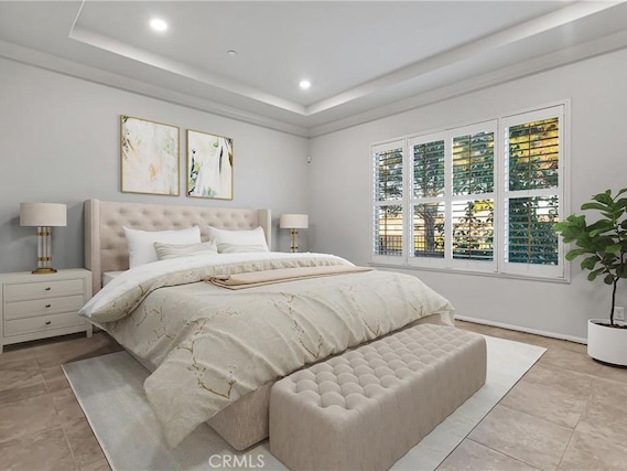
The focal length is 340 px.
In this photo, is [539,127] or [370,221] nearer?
[539,127]

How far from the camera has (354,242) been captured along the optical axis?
505cm

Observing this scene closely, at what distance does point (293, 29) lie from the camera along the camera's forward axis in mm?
3058

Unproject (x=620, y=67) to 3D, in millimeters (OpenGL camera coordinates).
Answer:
(2599, 1417, -2975)

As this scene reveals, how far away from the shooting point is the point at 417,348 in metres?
1.96

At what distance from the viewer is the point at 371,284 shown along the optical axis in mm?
2423

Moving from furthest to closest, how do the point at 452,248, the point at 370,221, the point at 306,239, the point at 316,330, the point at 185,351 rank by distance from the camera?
the point at 306,239 > the point at 370,221 > the point at 452,248 > the point at 316,330 > the point at 185,351

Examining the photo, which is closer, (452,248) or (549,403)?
(549,403)

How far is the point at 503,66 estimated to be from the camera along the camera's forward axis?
138 inches

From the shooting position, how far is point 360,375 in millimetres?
1607

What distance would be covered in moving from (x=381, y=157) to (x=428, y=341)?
3.17 metres

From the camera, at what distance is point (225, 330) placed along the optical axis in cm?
159

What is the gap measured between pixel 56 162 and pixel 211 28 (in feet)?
6.51

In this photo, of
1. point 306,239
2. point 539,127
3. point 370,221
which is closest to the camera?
point 539,127

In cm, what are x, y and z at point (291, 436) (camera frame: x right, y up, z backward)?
(-9, -83, -143)

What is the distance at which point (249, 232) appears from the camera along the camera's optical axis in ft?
14.2

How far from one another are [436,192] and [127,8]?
11.6 feet

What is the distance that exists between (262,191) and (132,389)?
3.37 m

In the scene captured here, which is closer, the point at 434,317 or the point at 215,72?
the point at 434,317

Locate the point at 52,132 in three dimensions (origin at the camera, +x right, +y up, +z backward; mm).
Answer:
(-2542, 996, -3300)

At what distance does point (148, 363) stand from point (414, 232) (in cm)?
333

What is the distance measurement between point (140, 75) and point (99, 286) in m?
2.23

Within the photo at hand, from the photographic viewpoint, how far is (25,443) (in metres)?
1.62
